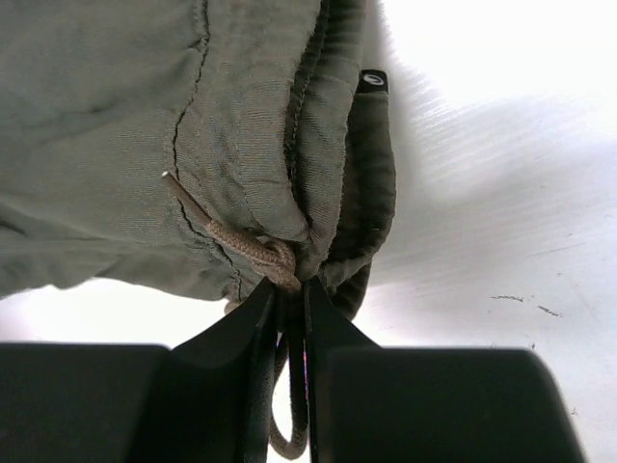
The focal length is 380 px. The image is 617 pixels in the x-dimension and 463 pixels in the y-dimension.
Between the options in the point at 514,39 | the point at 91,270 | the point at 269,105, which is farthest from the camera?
the point at 91,270

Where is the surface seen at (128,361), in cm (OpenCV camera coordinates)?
(-1.6, 1.0, 3.1)

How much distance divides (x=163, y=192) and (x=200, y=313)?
0.128 m

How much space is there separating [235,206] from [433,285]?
0.126 m

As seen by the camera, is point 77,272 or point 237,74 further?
point 77,272

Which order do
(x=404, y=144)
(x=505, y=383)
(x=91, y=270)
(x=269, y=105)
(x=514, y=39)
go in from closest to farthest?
(x=505, y=383)
(x=269, y=105)
(x=514, y=39)
(x=404, y=144)
(x=91, y=270)

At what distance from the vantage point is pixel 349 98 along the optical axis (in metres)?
0.134

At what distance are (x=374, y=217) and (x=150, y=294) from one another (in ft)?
0.637

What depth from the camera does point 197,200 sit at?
0.152m

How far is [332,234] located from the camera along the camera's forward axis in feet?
0.443

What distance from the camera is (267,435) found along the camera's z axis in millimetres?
90

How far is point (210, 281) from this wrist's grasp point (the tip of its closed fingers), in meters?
0.070

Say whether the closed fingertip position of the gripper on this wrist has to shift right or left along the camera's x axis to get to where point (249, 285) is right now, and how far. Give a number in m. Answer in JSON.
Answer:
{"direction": "left", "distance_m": 0.024}

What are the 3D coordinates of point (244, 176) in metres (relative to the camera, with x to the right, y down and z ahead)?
(-0.024, -0.021, 0.129)

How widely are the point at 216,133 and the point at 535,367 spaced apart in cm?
13.0

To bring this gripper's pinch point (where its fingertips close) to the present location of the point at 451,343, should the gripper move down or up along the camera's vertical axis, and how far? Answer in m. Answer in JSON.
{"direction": "down", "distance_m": 0.048}

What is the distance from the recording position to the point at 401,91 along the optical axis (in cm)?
16.9

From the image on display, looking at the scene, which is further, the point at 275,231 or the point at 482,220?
the point at 482,220

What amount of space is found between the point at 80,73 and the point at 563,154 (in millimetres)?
215

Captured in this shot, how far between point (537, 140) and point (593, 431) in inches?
7.46

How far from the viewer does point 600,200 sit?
0.169m

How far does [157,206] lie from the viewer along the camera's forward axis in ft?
0.554

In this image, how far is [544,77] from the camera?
15.3cm

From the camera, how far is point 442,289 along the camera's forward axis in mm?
211

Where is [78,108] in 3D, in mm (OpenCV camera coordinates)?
(-108, -59, 168)

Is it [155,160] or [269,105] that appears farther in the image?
[155,160]

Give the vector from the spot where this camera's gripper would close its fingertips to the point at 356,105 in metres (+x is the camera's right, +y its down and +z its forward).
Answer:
(0.023, -0.070, 0.000)
